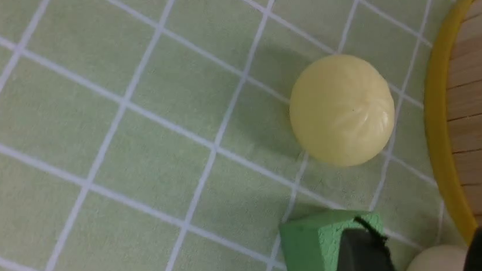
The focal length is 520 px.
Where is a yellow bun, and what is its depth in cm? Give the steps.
Location: (341, 108)
Endpoints: (336, 55), (347, 165)
Apparent size = sqrt((347 - 336)**2 + (165 - 55)**2) = 111 px
True size ~ 5.4 cm
Depth = focal length * true size / apparent size = 520 * 5.4 / 111 = 25.3 cm
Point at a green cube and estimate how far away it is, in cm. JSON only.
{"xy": [310, 233], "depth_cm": 23.3}
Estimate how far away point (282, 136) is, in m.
0.269
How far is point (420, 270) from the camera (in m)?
0.271
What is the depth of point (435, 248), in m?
0.279
